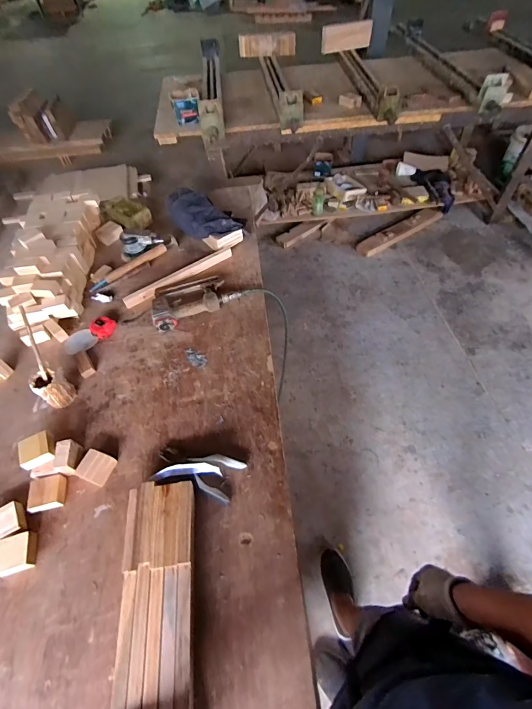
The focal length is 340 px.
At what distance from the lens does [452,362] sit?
165.5 cm

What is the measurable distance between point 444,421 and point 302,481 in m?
0.697

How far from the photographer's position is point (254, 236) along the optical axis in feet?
3.886

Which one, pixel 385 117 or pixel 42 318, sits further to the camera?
pixel 385 117

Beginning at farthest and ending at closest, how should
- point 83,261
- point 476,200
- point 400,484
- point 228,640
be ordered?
point 476,200 > point 400,484 > point 83,261 > point 228,640

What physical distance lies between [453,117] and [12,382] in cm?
205.2

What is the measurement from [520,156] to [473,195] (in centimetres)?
26.3

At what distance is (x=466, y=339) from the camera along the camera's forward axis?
1.710m

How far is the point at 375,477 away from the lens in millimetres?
1425

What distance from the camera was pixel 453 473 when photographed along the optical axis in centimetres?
140.5

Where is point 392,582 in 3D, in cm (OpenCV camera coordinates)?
(45.6, 82.4, 121.7)

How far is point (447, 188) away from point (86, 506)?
2.366m

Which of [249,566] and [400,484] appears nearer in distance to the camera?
[249,566]

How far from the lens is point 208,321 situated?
998 mm

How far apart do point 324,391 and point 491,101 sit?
4.601 ft

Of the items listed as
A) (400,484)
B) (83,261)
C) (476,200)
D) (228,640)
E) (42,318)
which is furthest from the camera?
(476,200)

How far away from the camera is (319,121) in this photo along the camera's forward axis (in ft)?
5.242

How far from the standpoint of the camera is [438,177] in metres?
2.028

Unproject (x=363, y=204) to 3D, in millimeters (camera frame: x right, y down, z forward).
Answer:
(607, -934, 2098)

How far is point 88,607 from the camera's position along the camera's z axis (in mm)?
636

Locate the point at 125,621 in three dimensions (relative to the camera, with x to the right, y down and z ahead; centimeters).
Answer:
(-24.4, 46.3, 58.4)

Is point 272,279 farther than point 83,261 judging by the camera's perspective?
Yes

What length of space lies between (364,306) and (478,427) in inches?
32.55
